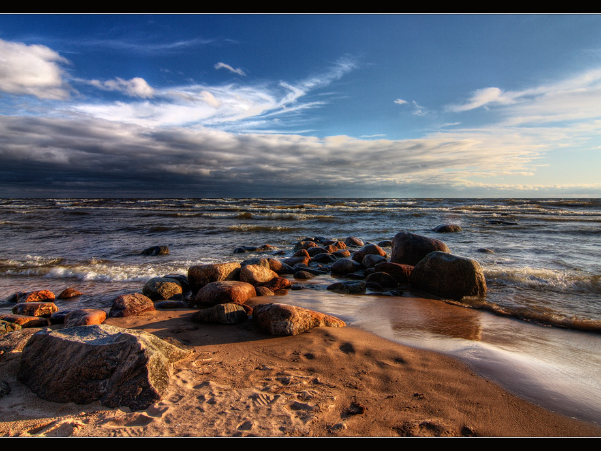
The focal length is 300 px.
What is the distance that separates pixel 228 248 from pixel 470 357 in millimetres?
9090

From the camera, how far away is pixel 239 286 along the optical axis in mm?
5086

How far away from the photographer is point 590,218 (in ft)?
74.8

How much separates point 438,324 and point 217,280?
4008mm

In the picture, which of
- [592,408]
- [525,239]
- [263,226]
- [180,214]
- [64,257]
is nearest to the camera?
[592,408]

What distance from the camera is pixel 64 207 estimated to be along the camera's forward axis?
38650 millimetres

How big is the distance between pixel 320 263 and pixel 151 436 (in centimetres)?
715

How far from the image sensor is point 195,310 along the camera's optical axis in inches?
185

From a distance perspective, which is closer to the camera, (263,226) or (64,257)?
(64,257)

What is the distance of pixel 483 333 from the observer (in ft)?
13.0

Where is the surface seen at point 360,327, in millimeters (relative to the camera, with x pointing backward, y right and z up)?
(-3975, 790, -1353)

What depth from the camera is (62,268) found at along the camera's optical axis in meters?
7.46

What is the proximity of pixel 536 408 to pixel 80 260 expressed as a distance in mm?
10210

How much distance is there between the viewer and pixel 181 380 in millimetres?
2404

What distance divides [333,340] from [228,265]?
353 centimetres

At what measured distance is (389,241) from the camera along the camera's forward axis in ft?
39.0

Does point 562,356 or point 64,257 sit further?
point 64,257

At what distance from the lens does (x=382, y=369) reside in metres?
2.81

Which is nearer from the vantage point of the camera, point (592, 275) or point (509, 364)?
point (509, 364)

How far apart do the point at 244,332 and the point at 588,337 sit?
4396mm

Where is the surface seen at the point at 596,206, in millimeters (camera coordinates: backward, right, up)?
(-37781, 36196, 2307)

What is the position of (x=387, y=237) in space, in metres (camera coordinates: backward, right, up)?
(-13.89, 4.02, -0.58)

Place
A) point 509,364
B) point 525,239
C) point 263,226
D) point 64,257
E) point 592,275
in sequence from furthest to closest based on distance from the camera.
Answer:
1. point 263,226
2. point 525,239
3. point 64,257
4. point 592,275
5. point 509,364
